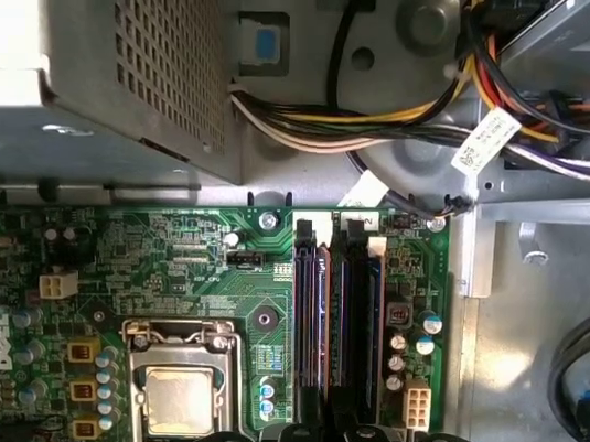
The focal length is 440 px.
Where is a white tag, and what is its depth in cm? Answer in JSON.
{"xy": [500, 126], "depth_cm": 15.4}
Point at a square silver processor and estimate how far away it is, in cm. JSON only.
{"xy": [178, 391], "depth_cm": 19.5}
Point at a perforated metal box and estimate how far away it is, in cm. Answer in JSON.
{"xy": [65, 88], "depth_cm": 4.9}
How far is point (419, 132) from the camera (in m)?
0.180
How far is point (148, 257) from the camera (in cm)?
19.2
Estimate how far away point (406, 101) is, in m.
0.190
